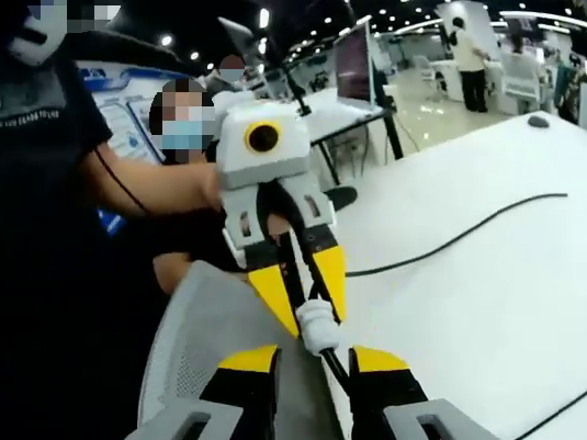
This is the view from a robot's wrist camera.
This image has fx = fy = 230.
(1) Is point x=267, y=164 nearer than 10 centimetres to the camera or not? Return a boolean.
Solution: false
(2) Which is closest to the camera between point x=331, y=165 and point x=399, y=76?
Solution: point x=331, y=165
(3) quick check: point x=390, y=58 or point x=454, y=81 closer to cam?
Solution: point x=454, y=81
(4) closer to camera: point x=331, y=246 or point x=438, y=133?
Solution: point x=331, y=246
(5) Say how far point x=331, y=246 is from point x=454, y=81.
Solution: about 405 centimetres
